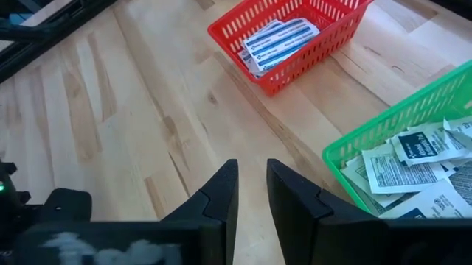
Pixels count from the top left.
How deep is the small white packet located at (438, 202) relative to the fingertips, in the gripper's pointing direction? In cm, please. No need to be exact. The small white packet located at (438, 202) is 4 centimeters ahead.
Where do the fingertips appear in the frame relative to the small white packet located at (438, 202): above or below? In the frame, the fingertips are above the small white packet located at (438, 202).
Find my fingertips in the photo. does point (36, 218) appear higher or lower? Point (36, 218) is lower in the photo.
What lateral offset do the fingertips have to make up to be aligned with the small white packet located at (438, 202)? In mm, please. About 128 millimeters right.
